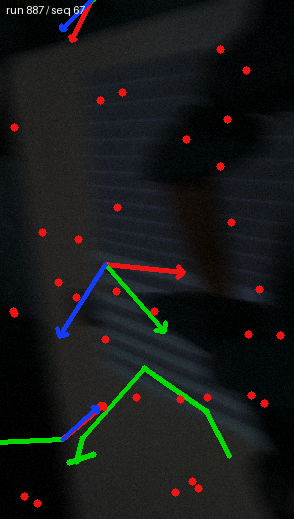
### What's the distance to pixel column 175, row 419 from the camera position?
28.6 centimetres.

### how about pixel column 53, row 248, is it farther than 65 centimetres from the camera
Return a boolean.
False

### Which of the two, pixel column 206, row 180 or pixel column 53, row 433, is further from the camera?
Pixel column 53, row 433.

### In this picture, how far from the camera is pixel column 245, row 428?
24.1 centimetres.

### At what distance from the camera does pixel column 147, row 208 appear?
22.2 centimetres.

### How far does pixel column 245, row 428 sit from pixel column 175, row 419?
7.6 centimetres.

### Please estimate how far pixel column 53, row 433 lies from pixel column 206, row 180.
178.1 centimetres.

